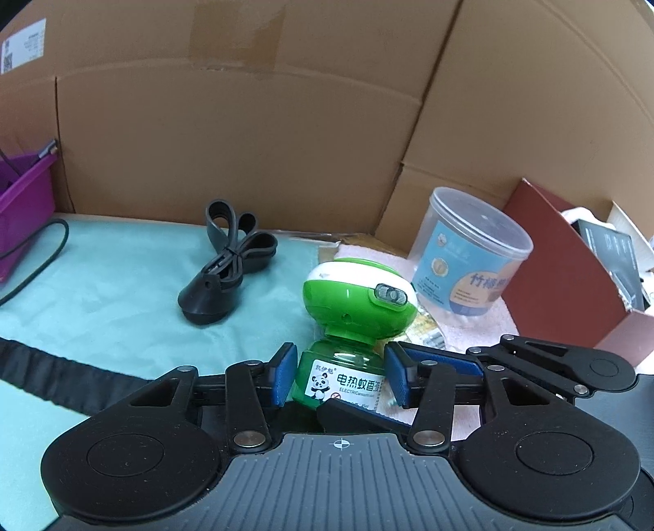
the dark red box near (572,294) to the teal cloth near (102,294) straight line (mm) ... 368
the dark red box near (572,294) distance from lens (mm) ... 196
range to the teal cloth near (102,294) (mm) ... 177
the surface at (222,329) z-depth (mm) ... 188
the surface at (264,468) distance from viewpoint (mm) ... 52
